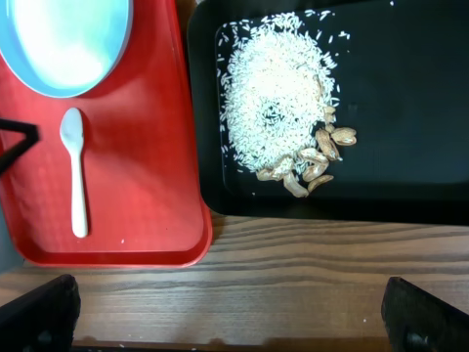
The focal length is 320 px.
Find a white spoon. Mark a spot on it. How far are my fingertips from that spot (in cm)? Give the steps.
Where the fingertips would meet: at (229, 291), depth: about 9.5 cm
White spoon: at (71, 130), depth: about 36.7 cm
Forward = object depth - fingertip depth = 36.7 - 9.5 = 27.2 cm
Right of the fingertips: about -18.4 cm
Down from the fingertips: about -8.7 cm
Total distance = sqrt(forward^2 + right^2 + down^2) = sqrt(27.2^2 + (-18.4)^2 + (-8.7)^2) = 34.0 cm
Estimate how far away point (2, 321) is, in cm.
6.5
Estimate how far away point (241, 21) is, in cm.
28.8
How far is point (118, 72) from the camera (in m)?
0.338
